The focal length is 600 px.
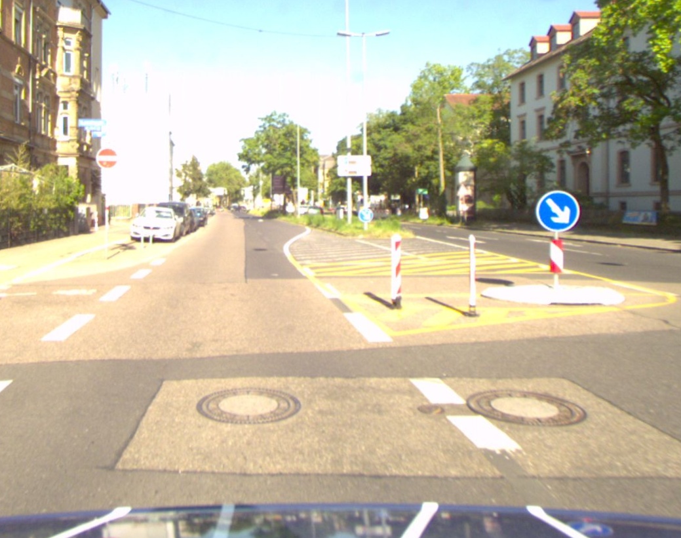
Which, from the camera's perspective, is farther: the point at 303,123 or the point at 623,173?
the point at 303,123

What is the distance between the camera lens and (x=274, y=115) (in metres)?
64.8

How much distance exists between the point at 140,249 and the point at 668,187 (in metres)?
26.5

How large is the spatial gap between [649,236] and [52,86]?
97.8ft

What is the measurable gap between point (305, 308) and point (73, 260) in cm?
992

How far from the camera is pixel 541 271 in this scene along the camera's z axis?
13843 mm

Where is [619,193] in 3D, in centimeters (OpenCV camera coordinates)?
(1825, -543, 4485)

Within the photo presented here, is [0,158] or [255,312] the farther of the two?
[0,158]

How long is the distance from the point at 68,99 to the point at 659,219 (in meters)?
30.8

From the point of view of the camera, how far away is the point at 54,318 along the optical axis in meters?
8.16

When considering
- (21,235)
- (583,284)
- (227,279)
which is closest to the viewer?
(583,284)

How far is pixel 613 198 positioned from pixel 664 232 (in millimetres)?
15719

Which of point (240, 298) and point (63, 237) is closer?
point (240, 298)

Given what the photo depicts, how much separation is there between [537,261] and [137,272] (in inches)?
388

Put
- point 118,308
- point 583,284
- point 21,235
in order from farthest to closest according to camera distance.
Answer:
point 21,235, point 583,284, point 118,308

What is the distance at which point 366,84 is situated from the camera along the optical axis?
26389 millimetres

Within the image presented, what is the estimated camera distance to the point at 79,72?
31.5 meters

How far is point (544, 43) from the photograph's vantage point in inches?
2237

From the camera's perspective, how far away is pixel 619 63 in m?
34.9

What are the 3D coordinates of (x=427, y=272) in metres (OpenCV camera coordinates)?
(1.63, 0.02, 13.18)

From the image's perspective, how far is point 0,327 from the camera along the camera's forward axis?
750cm

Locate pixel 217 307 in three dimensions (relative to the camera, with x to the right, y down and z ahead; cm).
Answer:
(-191, 57, 880)

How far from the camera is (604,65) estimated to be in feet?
99.3
